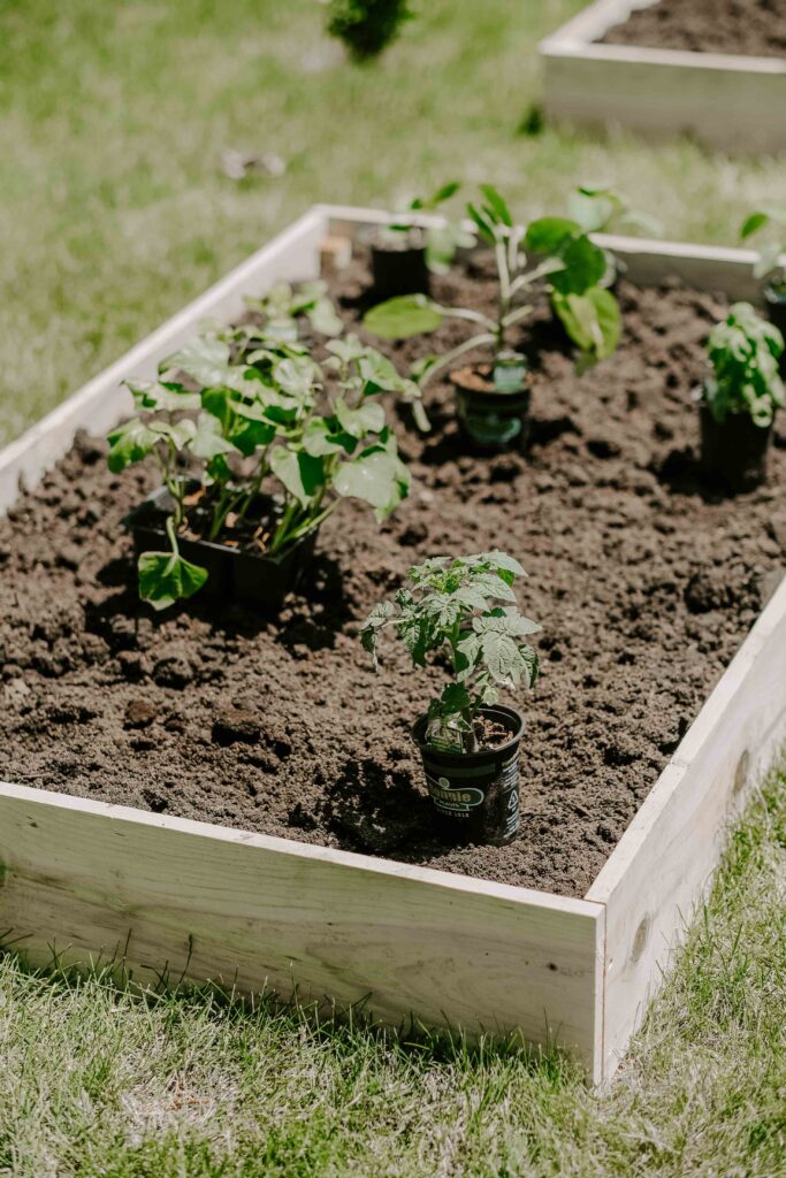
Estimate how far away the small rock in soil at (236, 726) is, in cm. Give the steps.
Endpoints: (211, 729), (262, 729)
True size ≈ 11.6 cm
Size in the image = 262 - 211 = 51 px
Focal length ≈ 1490 px
Distance = focal length × true size / size in the image = 1490 × 11.6 / 51 = 338.9 cm
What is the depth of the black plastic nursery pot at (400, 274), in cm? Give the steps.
Endpoints: (370, 271), (430, 271)
True size ≈ 22.2 cm
Size in the image = 430 - 370 = 60 px
Distance = focal length × true size / size in the image = 1490 × 22.2 / 60 = 551.3 cm
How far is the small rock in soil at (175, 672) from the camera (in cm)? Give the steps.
Endpoints: (152, 673), (194, 673)
True size ≈ 9.9 cm
Size in the image = 194 - 152 = 42 px
Distance = focal length × true size / size in the image = 1490 × 9.9 / 42 = 351.2 cm
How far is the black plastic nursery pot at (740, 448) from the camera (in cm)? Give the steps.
Endpoints: (735, 414), (735, 492)
True size ≈ 22.9 cm
Size in the image = 492 - 414 = 78 px
Distance = focal length × true size / size in the image = 1490 × 22.9 / 78 = 437.4 cm
